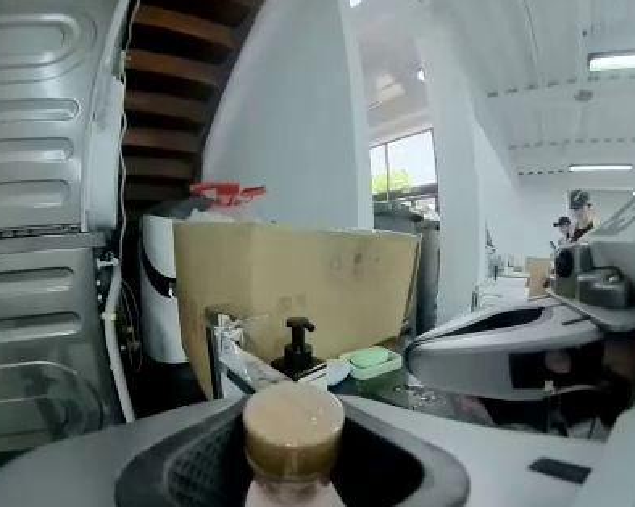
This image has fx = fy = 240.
the brown cap located at (x=294, y=430) camera depth - 6.4 cm.
the point at (x=223, y=71) depth from viewpoint - 139.5 cm.
the point at (x=157, y=230) camera depth - 103.0 cm.
measured depth of the point at (x=506, y=200) - 396.0 cm.
proximity winner the point at (x=120, y=354) vs the point at (x=136, y=115) - The point at (x=120, y=354).
the point at (x=315, y=185) depth - 102.0 cm.
the point at (x=452, y=124) depth (from camera) - 135.1 cm.
the point at (x=223, y=71) → the brown cap located at (x=294, y=430) length - 195.9 cm.
